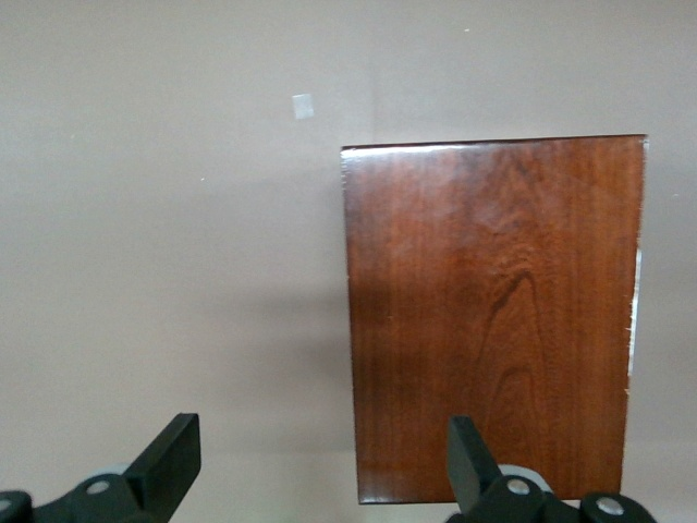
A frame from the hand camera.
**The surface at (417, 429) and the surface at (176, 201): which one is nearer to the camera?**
the surface at (417, 429)

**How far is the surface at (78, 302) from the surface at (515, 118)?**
65.7 centimetres

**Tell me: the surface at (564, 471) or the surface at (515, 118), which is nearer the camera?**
the surface at (564, 471)

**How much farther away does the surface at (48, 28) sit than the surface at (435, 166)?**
18.3 centimetres

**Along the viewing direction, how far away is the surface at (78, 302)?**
60.3 centimetres

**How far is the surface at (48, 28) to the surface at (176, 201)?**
26.7 centimetres

